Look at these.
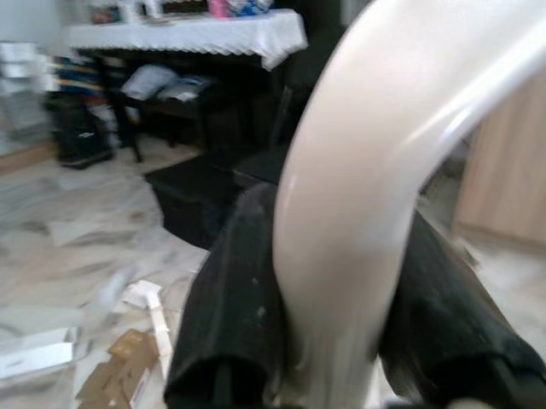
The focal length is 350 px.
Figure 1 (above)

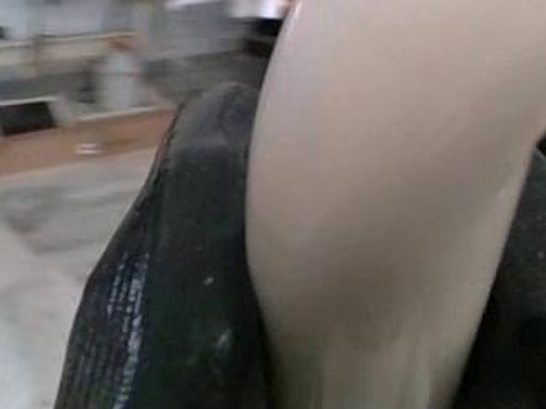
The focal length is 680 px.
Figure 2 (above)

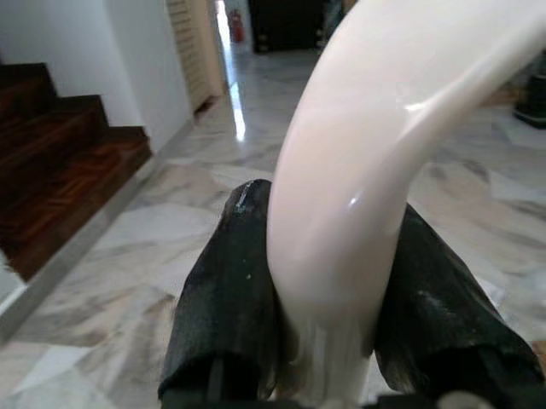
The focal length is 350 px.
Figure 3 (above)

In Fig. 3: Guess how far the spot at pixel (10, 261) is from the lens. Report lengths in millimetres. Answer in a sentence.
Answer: Along the camera's viewing axis, the spot at pixel (10, 261) is 987 mm out.
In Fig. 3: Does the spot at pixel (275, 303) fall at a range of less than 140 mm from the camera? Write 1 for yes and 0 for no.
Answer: 1
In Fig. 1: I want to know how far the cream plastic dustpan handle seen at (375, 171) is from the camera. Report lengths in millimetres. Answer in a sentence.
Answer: The cream plastic dustpan handle seen at (375, 171) has a depth from the camera of 65 mm.
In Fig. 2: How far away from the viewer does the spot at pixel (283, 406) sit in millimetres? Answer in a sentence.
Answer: In camera coordinates, the spot at pixel (283, 406) has a depth of 68 mm.
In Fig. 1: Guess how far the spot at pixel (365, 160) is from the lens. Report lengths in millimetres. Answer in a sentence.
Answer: Measured from the camera, the spot at pixel (365, 160) is 64 mm away.
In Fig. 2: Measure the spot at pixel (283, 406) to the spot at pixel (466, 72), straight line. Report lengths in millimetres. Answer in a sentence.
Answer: A string stretched from the spot at pixel (283, 406) to the spot at pixel (466, 72) would measure 36 mm.
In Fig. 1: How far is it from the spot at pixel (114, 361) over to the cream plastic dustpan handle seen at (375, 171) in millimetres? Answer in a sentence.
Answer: The spot at pixel (114, 361) and the cream plastic dustpan handle seen at (375, 171) are 1064 mm apart.
